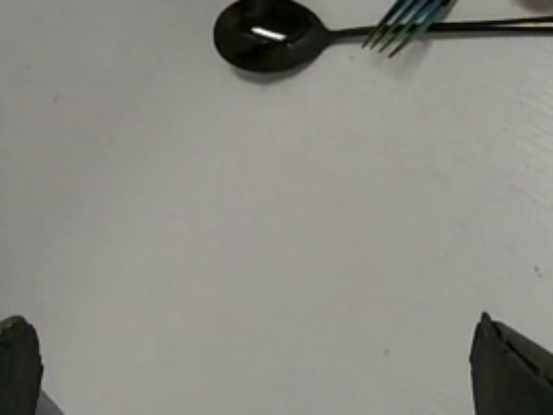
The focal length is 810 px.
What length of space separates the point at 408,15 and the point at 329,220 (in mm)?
100

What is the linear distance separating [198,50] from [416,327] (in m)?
0.190

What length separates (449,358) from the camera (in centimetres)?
33.0

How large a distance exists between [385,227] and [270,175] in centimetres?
6.7

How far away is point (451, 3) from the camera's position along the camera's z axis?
361mm

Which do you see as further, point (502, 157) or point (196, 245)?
point (196, 245)

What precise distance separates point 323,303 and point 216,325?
58 mm

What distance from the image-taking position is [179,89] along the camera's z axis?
1.413ft

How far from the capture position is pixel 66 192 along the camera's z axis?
0.458 m

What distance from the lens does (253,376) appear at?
1.229 feet

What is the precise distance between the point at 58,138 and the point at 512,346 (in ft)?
1.265

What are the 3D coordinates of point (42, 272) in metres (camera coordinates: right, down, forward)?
(-0.132, 0.037, 0.456)

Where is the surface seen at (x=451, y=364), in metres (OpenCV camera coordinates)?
(0.072, 0.065, 0.329)

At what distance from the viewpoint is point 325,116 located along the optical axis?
383 mm

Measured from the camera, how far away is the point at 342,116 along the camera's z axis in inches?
14.91

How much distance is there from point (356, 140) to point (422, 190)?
0.135 feet

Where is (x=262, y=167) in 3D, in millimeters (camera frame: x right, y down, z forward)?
(-7, -19, 396)

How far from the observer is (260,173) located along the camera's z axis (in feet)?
1.295

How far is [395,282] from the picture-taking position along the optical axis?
0.348 m
